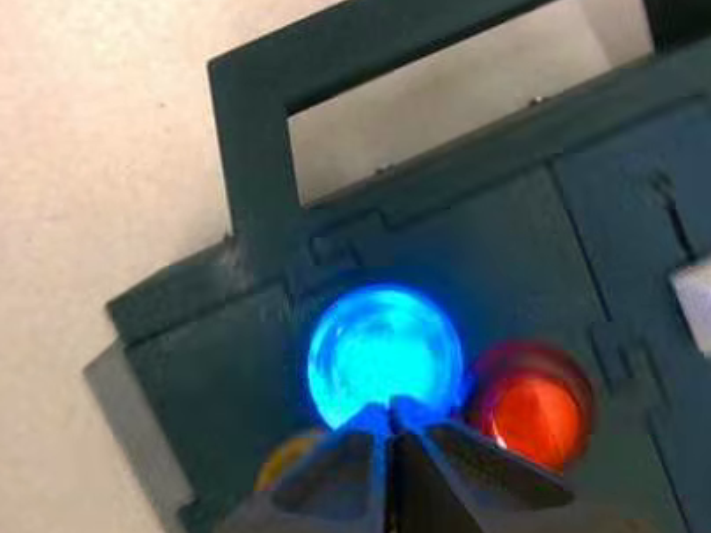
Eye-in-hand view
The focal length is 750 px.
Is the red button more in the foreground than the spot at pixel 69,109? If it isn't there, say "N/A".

Yes

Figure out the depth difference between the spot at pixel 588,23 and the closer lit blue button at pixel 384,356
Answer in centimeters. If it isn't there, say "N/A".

9.5 cm

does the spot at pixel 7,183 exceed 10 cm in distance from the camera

Yes

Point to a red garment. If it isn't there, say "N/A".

N/A

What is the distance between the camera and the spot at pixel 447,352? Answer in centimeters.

15.8 cm

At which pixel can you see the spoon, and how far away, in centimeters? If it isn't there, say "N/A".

N/A

